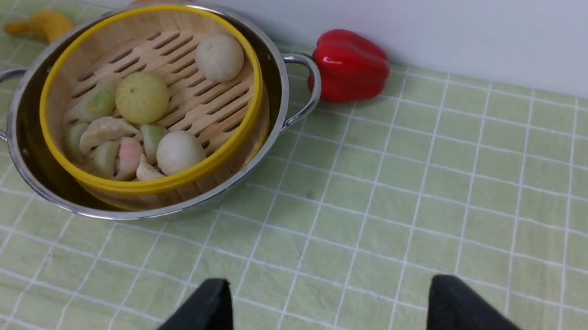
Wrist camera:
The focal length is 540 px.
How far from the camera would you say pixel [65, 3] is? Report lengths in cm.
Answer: Pixel [65, 3] sits about 74.4 cm away.
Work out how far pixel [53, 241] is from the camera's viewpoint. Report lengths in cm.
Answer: Roughly 54.8 cm from the viewpoint.
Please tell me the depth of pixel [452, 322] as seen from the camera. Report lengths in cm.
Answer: It's 9.6 cm away.
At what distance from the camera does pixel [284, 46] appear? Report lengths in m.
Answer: The camera is 0.678 m from pixel [284, 46].
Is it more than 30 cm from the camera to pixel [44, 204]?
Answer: Yes
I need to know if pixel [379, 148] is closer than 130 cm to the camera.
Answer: Yes
